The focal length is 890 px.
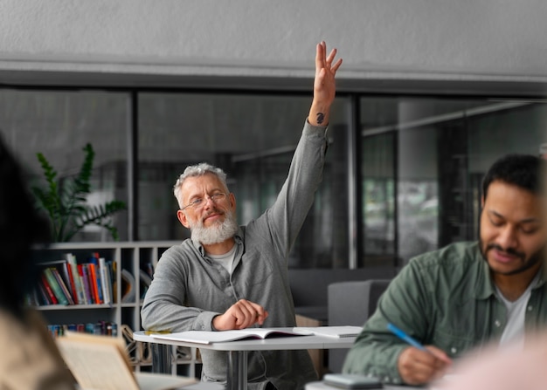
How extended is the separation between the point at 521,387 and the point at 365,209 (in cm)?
709

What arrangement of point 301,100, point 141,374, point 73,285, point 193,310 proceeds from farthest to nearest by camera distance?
point 301,100 > point 73,285 > point 193,310 > point 141,374

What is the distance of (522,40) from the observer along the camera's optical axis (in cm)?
753

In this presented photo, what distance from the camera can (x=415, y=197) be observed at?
8078mm

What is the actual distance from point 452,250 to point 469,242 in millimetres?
47

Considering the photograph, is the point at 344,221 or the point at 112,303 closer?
the point at 112,303

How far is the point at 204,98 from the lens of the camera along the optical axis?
24.6 feet

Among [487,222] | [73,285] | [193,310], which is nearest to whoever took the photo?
[487,222]

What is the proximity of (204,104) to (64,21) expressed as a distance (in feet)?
4.67

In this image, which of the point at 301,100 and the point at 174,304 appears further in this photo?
the point at 301,100

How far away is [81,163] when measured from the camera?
718cm

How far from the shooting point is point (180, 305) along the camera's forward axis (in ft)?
11.3

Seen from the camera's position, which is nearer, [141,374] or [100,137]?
[141,374]

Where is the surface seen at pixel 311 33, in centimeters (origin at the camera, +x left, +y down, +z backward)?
(-30, -128, -705)

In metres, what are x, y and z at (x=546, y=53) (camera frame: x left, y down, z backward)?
(-2.33, -1.21, -7.61)

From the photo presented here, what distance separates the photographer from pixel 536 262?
2000 millimetres

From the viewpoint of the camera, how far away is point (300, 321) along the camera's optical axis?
6.39 metres

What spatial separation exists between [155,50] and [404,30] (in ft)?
6.68

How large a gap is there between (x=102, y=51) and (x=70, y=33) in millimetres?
268

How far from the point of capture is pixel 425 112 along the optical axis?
8062 mm

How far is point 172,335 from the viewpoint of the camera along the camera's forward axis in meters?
3.10

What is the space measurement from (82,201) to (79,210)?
0.33ft

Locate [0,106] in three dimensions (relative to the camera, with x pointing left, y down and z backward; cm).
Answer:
(216, -70, -705)
